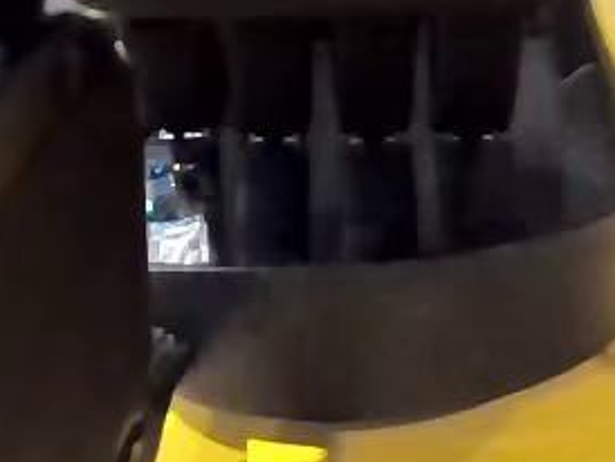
Input: How far would I have to move to get from the spot at (239, 14) to the spot at (609, 274) in a straight line? [cm] Roughly is fine. Answer in a sentence.
Output: They're about 8 cm apart.
Input: Please tell me the depth of the spot at (216, 135) as seen from the camera. [cm] Roughly is fine. Answer in a sentence.
Output: It's 10 cm away.
Input: How far does the spot at (609, 274) lie from the point of view of this shot? [cm] Roughly is fine. Answer in a sentence.
Output: Its depth is about 12 cm.
Input: Find the distance between the spot at (342, 158) and the camera. [cm] Roughly is fine. Tell me briefly.
Output: About 10 cm.
Input: Where along the depth axis is the spot at (88, 211), counting from the camera? [cm] Roughly is fine. Answer in a sentence.
Output: I'd estimate 6 cm.
Input: Okay, how far behind the spot at (239, 14) does the spot at (216, 193) sit? [cm] Roughly is fine. Answer in a sentence.
Output: The spot at (216, 193) is farther by 3 cm.
